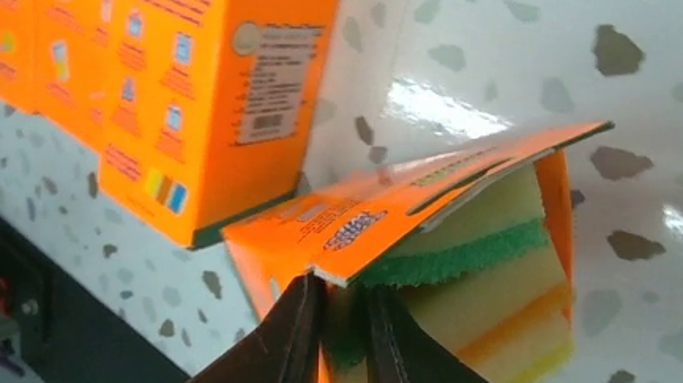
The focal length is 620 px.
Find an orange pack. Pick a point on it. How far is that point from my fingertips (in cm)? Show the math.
Where the fingertips would meet: pixel (344, 292), depth ≈ 14.9 cm
Orange pack: pixel (223, 18), depth ≈ 22.7 cm
Ahead = object depth - fingertip depth = 22.7 - 14.9 = 7.8 cm
Right of the fingertips ≈ -4.5 cm
Down from the fingertips ≈ -9.1 cm
Total distance = sqrt(ahead^2 + right^2 + down^2) = sqrt(7.8^2 + (-4.5)^2 + (-9.1)^2) = 12.8 cm
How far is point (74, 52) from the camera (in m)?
0.331
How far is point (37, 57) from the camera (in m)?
0.354
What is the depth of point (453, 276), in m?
0.155
